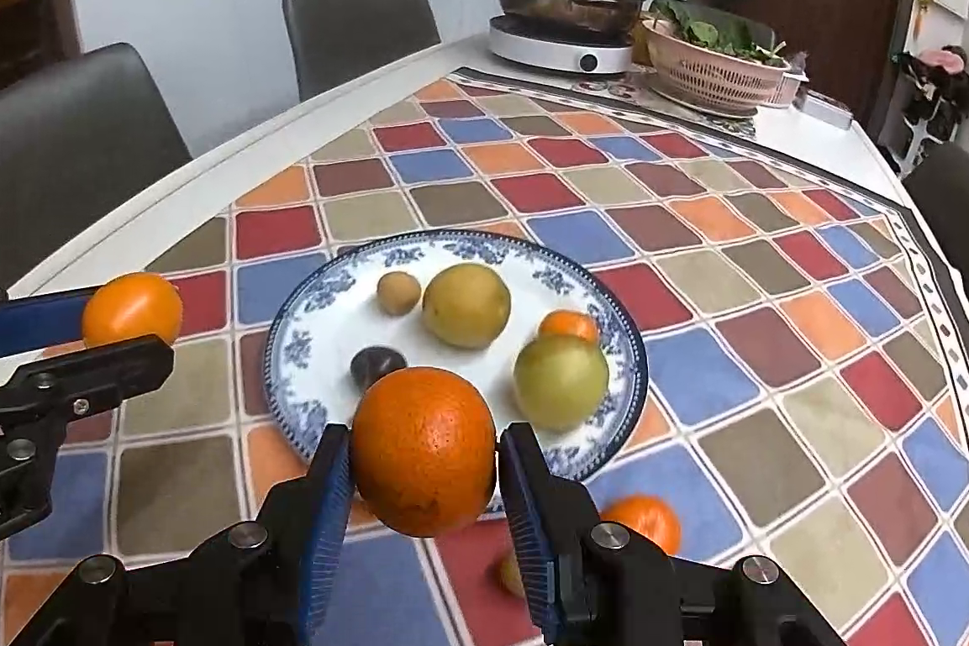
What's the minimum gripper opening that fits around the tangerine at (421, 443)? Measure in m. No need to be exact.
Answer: 0.03 m
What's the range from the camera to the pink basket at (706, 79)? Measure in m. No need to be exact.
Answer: 0.61 m
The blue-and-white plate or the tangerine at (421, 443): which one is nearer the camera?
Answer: the tangerine
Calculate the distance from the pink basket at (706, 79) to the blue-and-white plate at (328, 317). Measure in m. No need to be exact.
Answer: 0.64 m
